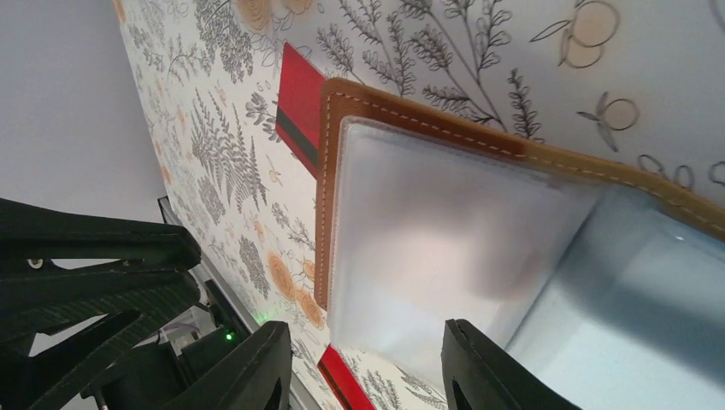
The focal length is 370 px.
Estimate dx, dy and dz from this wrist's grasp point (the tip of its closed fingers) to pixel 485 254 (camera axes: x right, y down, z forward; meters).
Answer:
(0.030, -0.022, 0.000)

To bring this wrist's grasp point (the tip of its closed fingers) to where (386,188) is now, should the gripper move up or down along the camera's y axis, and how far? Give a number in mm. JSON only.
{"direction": "up", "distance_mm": 39}

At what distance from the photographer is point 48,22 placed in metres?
0.427

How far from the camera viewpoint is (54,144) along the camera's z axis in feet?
1.595

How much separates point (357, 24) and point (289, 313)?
0.237 meters

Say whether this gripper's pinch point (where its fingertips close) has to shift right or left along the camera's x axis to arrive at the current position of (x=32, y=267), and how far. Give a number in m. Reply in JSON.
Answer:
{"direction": "left", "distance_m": 0.086}

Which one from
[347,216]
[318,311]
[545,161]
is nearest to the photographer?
[545,161]

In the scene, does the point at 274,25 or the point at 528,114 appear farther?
the point at 274,25

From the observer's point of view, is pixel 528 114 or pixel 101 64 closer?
pixel 528 114

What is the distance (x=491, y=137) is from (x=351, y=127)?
3.4 centimetres

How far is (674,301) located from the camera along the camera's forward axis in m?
0.074

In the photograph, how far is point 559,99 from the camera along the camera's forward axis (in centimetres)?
8.9

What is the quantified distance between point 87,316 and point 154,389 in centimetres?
33.1

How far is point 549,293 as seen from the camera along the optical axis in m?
0.095

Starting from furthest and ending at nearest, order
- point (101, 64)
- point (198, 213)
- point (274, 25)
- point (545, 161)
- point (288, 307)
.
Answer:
point (101, 64)
point (198, 213)
point (288, 307)
point (274, 25)
point (545, 161)

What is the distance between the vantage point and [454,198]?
91 millimetres

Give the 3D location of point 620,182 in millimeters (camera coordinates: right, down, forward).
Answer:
(56, -6, 79)

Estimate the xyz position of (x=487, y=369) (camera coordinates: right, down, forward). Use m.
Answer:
(0.022, 0.029, 0.065)

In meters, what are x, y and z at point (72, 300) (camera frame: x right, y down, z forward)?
(-0.073, 0.023, 0.091)

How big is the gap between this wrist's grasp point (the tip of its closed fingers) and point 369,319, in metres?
0.036

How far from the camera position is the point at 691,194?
2.96 inches

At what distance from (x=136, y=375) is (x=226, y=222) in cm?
17.6

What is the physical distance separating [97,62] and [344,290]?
0.532 meters

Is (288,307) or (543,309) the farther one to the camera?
(288,307)

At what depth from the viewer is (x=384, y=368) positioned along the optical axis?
0.206 meters

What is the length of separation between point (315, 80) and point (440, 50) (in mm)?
71

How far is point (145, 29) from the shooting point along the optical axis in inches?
13.65
